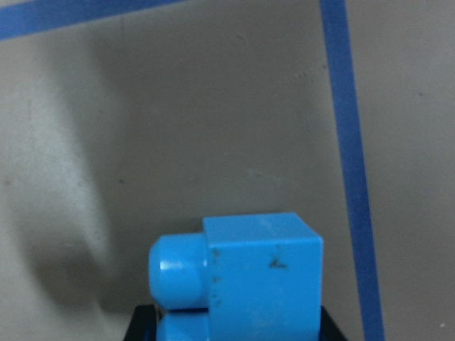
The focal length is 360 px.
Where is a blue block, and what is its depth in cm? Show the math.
Position in the image: (251, 270)
Endpoints: (153, 295), (320, 295)
Apparent size = 320 - 153 = 167 px
Actual size ≈ 5.7 cm
Distance = focal length × actual size / apparent size = 360 × 5.7 / 167 = 12.3 cm
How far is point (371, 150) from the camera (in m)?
0.15
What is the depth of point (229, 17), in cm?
13.2
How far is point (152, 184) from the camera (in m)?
0.14
